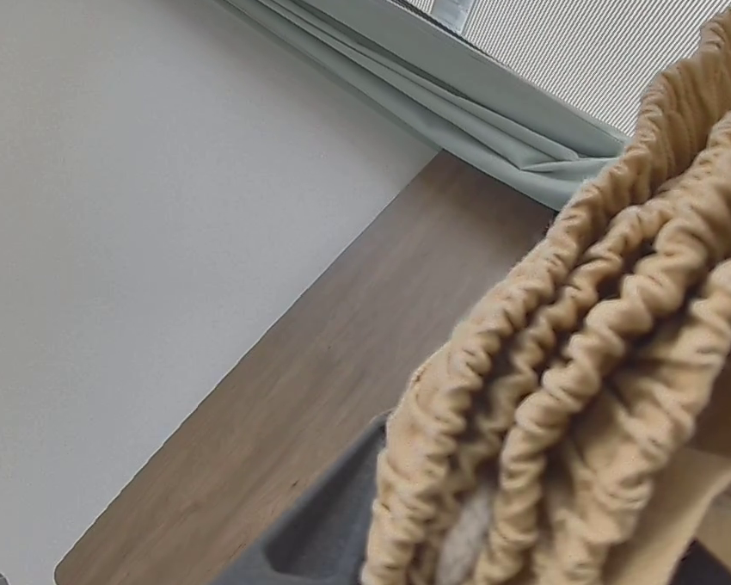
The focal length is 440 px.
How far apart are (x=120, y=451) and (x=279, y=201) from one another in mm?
702

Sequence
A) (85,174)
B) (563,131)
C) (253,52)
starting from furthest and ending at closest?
(253,52), (85,174), (563,131)

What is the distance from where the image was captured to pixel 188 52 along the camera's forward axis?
4.460ft

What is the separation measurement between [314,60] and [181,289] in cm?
78.3

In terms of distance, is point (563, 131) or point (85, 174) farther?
point (85, 174)

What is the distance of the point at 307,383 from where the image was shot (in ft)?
3.280

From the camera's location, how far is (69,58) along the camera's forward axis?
1.304m

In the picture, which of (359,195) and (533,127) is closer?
(533,127)

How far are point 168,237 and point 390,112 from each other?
0.727 meters

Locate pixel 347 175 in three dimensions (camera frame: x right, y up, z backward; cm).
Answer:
(-5.9, 32.7, -125.0)

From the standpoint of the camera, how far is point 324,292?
3.572 ft

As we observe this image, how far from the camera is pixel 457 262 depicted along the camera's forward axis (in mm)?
1139

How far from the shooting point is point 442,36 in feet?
3.266

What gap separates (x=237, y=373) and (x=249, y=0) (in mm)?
1169

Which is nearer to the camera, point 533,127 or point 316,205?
point 533,127

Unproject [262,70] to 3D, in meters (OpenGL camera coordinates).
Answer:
(-0.364, 0.701, -1.359)

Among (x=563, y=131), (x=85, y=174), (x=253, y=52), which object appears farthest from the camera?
(x=253, y=52)

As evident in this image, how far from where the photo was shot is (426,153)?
130.3cm

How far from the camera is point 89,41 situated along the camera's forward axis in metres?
1.341

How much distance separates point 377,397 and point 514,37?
0.934 m

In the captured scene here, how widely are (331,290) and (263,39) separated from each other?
964 millimetres

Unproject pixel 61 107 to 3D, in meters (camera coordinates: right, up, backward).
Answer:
(-0.984, 0.508, -1.230)

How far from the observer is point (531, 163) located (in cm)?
105.8
